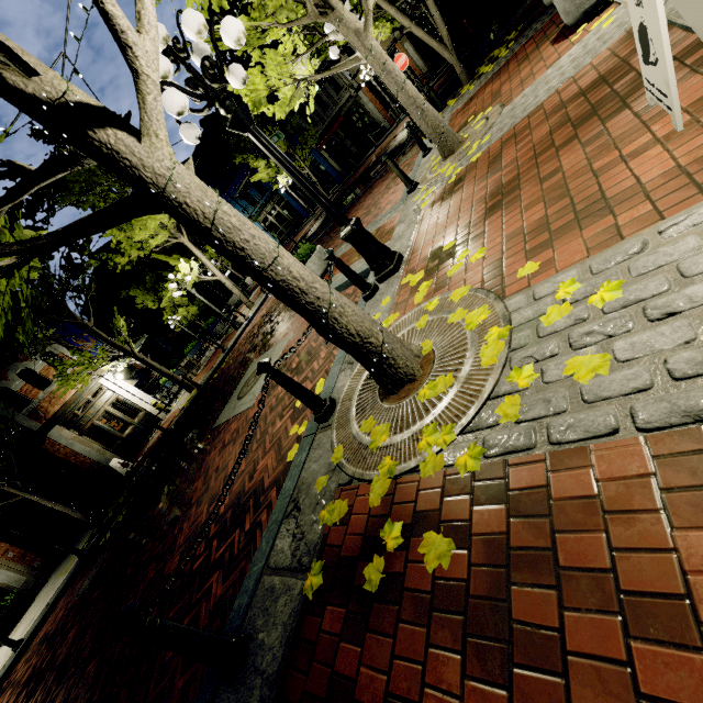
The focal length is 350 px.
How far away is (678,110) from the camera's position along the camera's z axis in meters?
2.21

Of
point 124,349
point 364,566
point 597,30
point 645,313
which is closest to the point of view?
point 645,313

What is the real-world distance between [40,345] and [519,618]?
640 inches

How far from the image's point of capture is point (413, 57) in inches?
912

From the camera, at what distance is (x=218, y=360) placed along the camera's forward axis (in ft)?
48.2

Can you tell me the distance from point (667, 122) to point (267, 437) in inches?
200

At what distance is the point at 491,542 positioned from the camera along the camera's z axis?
62.6 inches

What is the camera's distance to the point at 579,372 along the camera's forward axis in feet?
5.66

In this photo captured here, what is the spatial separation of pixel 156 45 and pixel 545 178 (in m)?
3.21

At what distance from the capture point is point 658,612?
1.08 metres

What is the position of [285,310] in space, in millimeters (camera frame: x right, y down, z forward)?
(-2024, -1254, 10703)

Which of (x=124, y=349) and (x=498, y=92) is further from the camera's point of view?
(x=124, y=349)

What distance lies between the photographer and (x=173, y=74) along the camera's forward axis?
11.7 ft

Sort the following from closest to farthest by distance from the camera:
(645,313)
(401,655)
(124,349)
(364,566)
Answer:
(401,655), (645,313), (364,566), (124,349)

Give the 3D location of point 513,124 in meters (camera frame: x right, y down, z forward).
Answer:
(2.26, -3.16, 4.90)

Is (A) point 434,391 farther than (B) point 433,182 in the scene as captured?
No

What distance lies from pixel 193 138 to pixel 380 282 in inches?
114

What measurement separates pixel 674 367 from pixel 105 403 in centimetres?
1849

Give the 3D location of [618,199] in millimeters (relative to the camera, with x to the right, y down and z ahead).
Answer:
(1804, -1026, 2371)

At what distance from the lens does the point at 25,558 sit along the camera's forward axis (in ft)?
39.5

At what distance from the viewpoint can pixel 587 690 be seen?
109 cm

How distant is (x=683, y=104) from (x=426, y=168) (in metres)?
5.33

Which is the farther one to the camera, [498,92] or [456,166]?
[498,92]
